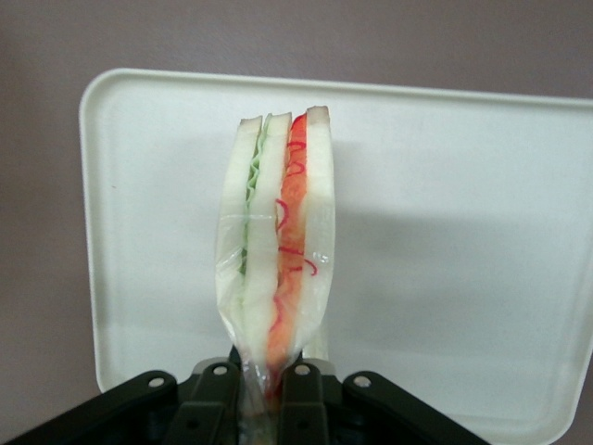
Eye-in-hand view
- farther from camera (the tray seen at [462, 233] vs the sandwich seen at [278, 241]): tray
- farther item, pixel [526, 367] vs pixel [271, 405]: pixel [526, 367]
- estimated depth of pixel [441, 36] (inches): 9
